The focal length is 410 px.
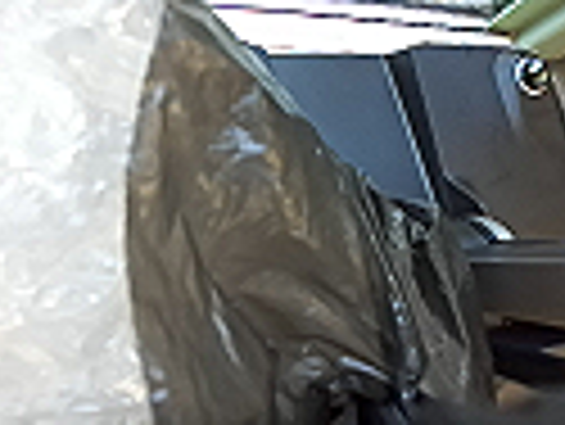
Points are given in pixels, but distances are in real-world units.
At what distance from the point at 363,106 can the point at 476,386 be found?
430 millimetres

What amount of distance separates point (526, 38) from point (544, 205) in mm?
540

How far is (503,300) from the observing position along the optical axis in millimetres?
209

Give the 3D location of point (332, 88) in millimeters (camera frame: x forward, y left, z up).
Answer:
(529, -65, 162)

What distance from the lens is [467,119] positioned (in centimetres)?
51.8

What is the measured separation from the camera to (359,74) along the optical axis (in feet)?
1.791

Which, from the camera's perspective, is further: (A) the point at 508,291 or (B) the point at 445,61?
(B) the point at 445,61

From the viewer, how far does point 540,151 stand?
21.09 inches

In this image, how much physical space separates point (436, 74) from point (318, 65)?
15.3 centimetres

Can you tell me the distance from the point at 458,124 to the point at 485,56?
117 millimetres

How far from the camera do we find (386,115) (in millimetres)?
535

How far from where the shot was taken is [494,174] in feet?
1.677

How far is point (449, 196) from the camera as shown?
1.616 feet

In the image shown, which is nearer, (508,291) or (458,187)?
(508,291)

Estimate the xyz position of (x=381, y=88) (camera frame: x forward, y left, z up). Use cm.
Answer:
(54.7, -13.5, 16.8)

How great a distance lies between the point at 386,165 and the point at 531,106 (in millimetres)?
232

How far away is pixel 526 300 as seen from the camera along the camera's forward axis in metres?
0.201

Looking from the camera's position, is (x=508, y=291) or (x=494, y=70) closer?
(x=508, y=291)

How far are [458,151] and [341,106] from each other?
160 millimetres

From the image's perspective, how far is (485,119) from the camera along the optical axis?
525mm

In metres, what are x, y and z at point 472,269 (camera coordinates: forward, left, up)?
(0.216, -0.103, -0.031)
